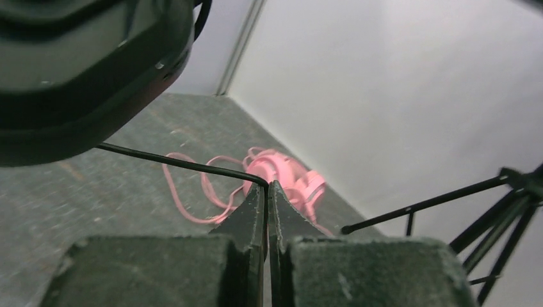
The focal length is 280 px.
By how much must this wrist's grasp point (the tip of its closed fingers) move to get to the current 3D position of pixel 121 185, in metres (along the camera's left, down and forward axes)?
(0.233, 0.032, 0.286)

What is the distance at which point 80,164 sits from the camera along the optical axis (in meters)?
0.430

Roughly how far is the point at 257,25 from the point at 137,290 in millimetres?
958

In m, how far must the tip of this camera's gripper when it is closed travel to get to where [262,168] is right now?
0.362

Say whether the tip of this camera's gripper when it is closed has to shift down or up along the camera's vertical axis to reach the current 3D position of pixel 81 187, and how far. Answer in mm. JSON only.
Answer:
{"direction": "down", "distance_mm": 31}

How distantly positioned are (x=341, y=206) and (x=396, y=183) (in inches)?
5.63

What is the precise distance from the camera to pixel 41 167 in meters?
0.396

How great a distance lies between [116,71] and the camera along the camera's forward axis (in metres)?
0.080

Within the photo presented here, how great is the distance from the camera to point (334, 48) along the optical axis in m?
0.736

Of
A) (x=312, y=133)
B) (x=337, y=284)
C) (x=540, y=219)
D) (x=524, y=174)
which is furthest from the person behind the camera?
(x=312, y=133)

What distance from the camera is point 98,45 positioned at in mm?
76

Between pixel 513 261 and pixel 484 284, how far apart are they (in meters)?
0.153

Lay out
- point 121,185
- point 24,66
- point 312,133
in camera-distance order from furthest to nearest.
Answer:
point 312,133 > point 121,185 > point 24,66

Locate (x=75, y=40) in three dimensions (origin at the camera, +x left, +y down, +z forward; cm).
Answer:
(5.2, -3.1, 7.4)

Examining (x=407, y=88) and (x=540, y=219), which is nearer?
(x=540, y=219)

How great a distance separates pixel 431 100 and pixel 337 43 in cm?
27.7

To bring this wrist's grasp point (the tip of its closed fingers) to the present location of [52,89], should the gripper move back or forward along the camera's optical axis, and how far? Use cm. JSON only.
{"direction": "back", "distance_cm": 7.9}

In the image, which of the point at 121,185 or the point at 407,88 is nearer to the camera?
the point at 121,185

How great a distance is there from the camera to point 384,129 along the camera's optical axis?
0.677 metres

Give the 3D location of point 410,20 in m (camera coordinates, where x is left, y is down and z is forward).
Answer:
(-0.316, -0.304, 0.620)

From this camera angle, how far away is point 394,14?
63.9cm

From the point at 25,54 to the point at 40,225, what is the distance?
1.166 feet

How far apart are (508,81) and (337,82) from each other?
1.158 feet

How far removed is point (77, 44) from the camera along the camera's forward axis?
7.4cm

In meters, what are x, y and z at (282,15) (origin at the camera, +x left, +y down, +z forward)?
(-0.036, -0.417, 0.824)

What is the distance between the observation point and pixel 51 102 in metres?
0.072
